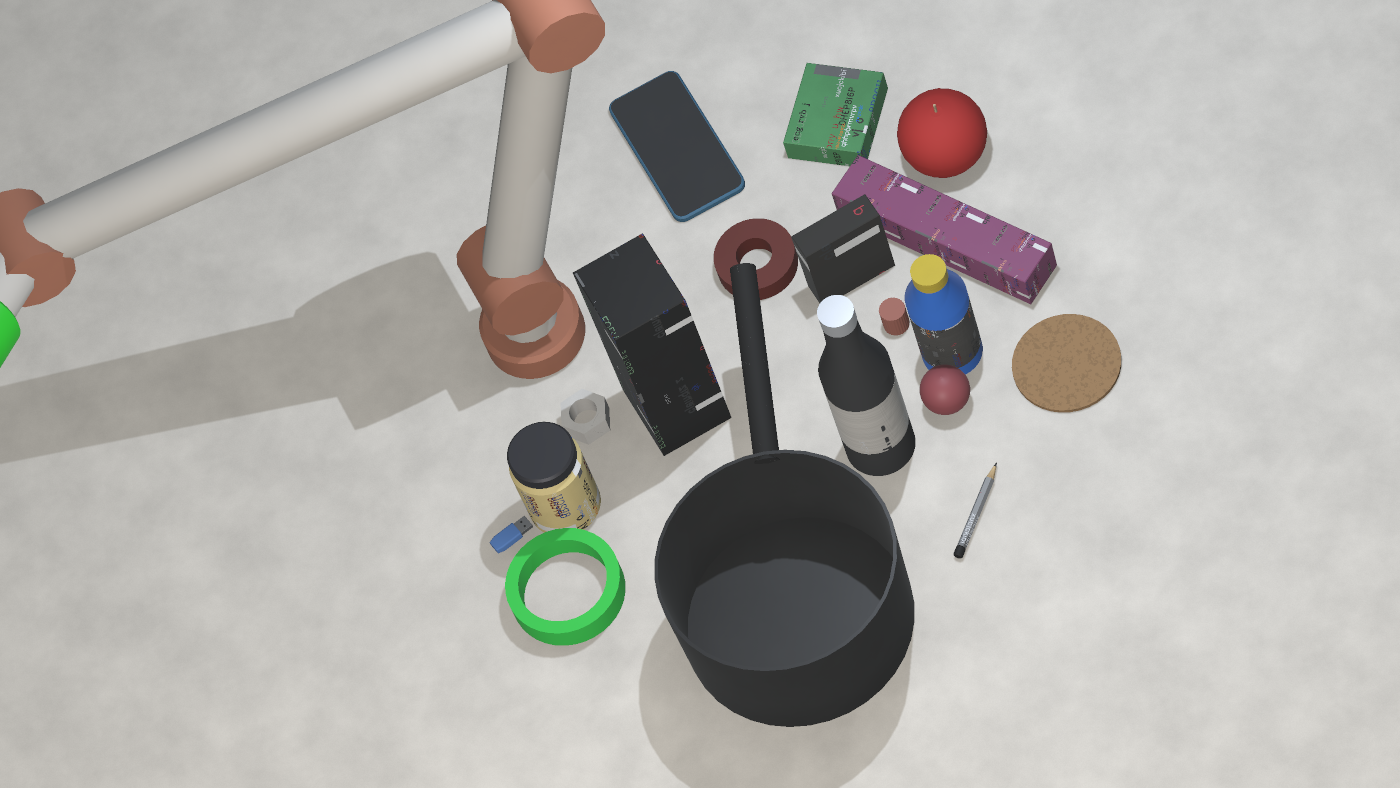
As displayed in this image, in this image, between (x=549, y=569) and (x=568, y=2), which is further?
(x=549, y=569)

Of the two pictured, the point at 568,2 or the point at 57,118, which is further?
the point at 57,118

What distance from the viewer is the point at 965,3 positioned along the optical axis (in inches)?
165.68

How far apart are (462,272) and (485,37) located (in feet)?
1.095

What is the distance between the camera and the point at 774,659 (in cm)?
393.1

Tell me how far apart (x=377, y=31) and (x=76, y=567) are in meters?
0.578

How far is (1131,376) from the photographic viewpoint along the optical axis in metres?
3.998

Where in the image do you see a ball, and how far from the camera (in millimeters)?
[944,389], 3980 millimeters

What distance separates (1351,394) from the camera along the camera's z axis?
155.53 inches

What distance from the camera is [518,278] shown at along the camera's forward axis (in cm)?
399.8

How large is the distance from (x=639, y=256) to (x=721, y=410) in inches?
7.65

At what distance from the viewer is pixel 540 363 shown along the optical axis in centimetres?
408.3

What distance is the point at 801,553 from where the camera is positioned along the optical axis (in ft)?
13.036

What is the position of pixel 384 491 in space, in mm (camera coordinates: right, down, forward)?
(-271, 84, 4084)

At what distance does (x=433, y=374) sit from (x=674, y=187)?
10.56 inches

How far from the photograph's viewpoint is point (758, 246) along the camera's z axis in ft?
13.532

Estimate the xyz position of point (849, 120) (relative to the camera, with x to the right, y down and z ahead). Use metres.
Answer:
(0.130, -0.238, 4.140)
